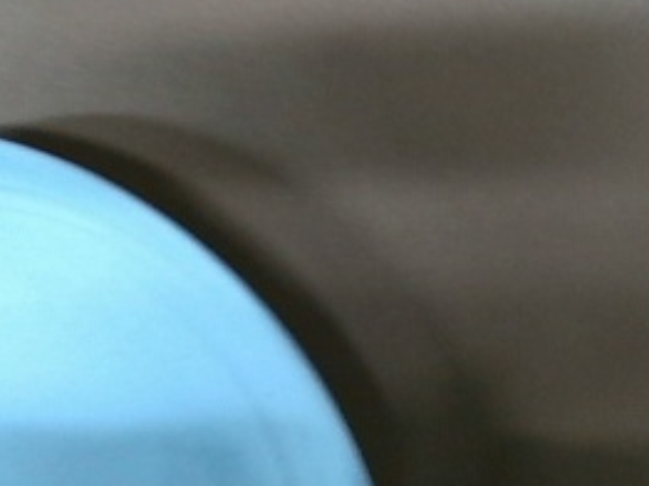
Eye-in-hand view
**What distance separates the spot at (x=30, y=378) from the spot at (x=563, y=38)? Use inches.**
5.6 in

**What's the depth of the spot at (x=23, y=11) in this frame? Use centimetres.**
21.3 cm

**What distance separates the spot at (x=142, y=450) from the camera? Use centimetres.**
22.2 cm

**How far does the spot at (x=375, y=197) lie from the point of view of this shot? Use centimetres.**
19.9 cm

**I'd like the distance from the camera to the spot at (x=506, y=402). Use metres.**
0.200 m

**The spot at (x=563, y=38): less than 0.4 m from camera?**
Yes

